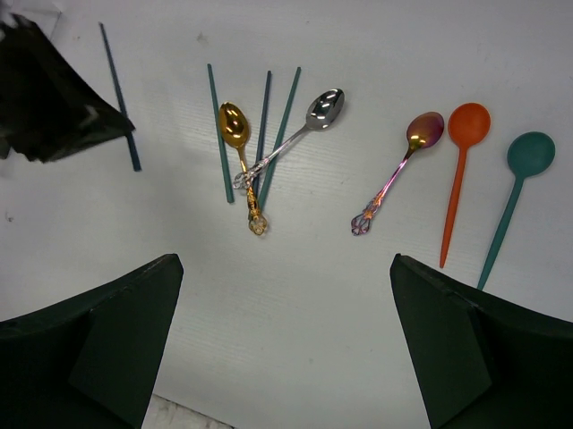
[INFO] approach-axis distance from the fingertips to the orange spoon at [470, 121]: 9.1 in.
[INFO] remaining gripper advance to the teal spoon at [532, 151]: 7.7 in.
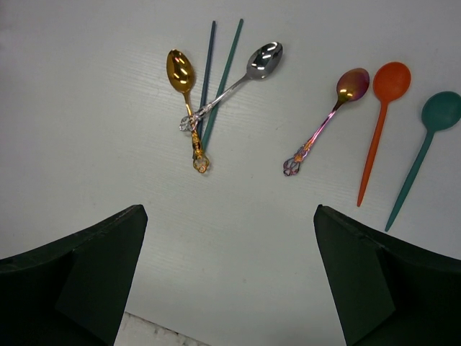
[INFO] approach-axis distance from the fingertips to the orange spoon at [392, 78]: 8.6 in.
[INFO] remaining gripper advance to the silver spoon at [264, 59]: 9.9 in.
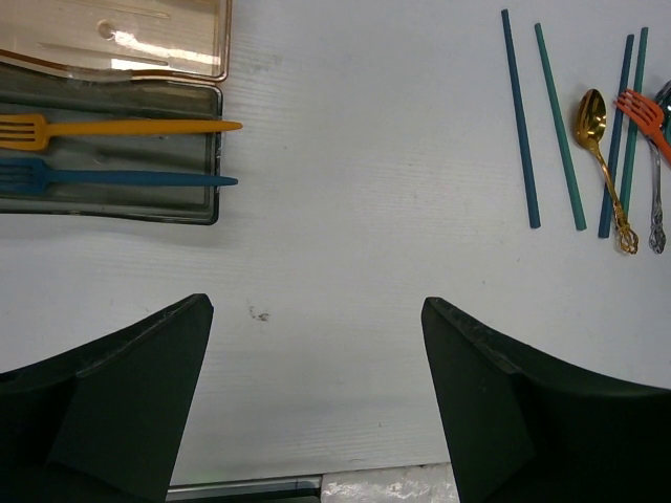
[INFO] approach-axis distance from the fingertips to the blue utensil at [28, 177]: 4.7 in.
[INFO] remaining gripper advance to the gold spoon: 9.3 in.
